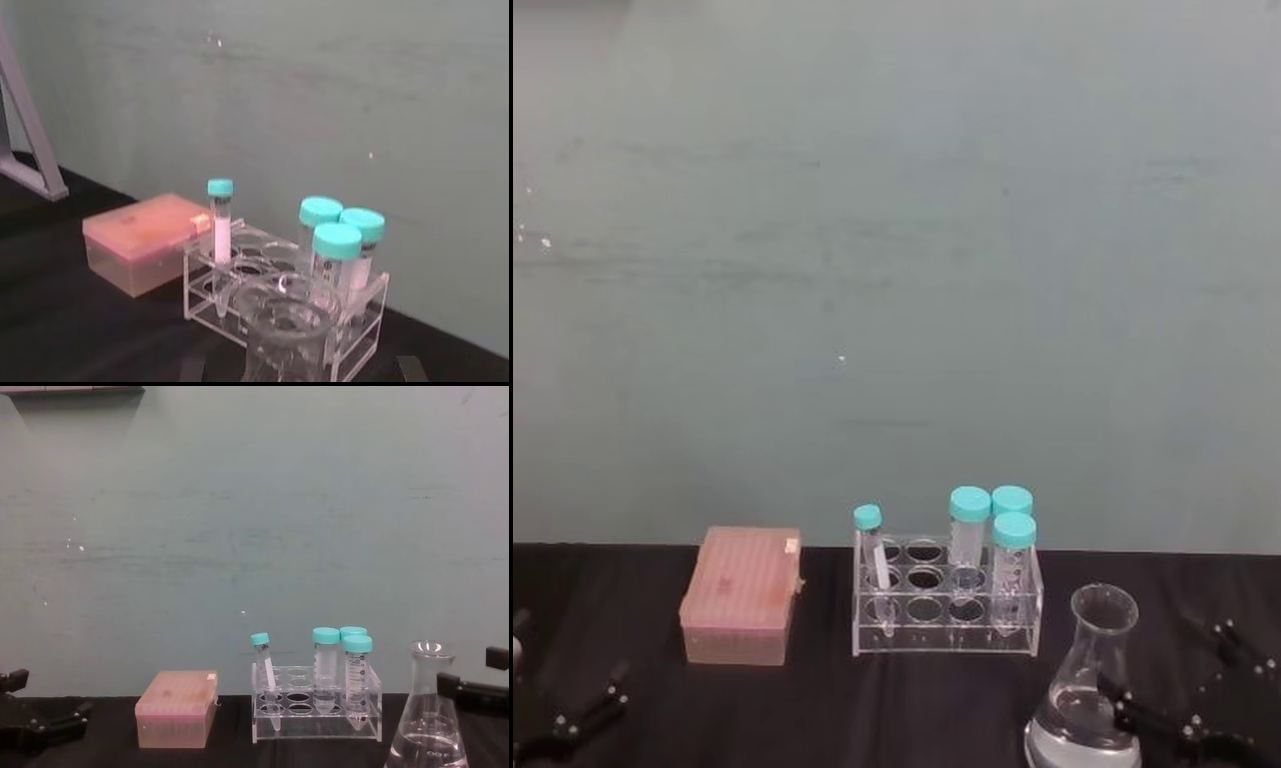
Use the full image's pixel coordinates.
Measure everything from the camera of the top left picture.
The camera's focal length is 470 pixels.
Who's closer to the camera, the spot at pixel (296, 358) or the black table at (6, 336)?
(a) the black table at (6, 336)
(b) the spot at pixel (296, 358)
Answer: b
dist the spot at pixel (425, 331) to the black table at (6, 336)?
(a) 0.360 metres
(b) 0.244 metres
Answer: a
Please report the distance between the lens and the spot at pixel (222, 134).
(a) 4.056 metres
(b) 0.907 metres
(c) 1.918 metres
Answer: b
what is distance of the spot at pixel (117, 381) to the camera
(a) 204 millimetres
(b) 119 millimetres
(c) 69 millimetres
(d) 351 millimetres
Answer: d
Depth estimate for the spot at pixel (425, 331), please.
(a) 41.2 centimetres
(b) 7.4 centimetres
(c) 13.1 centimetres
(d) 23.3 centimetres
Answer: a
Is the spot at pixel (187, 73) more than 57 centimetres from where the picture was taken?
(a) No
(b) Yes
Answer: b
